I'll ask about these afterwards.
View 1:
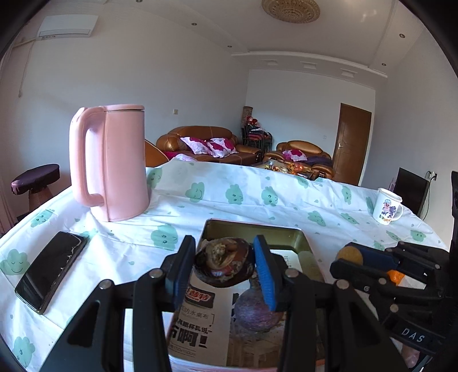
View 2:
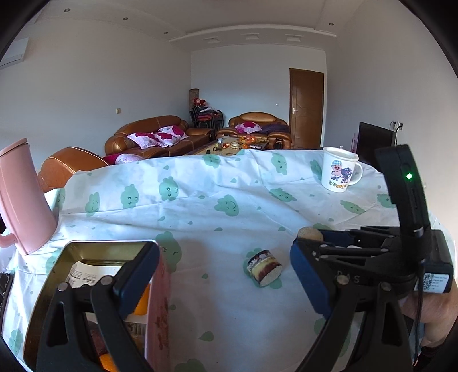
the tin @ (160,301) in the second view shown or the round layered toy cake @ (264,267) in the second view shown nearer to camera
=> The tin is closer.
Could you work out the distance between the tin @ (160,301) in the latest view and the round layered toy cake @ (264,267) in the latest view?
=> About 10.9cm, straight-line.
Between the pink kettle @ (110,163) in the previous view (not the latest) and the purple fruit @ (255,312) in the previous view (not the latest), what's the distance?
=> Around 30.1cm, point to point.
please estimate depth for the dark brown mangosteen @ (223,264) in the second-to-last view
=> Its depth is about 10.0cm.
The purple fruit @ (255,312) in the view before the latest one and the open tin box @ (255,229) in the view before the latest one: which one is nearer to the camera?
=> The purple fruit, by the look of it.
